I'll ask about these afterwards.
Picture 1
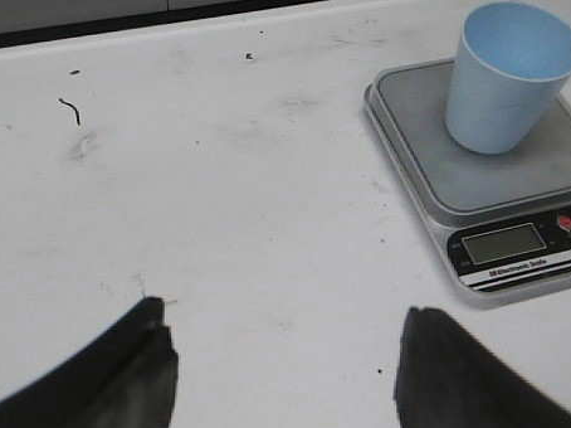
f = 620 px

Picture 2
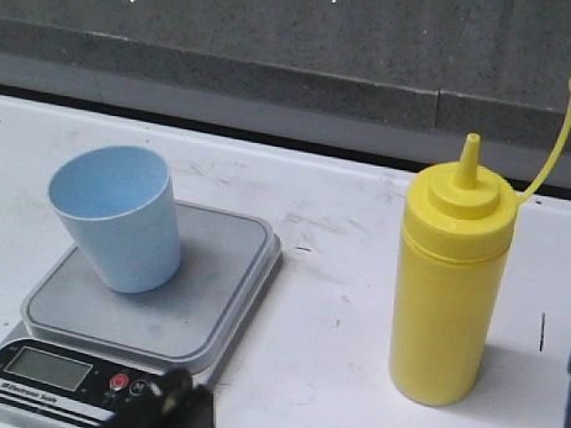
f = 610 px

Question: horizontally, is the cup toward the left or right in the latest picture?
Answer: Left.

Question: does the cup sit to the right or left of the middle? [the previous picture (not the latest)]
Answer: Right.

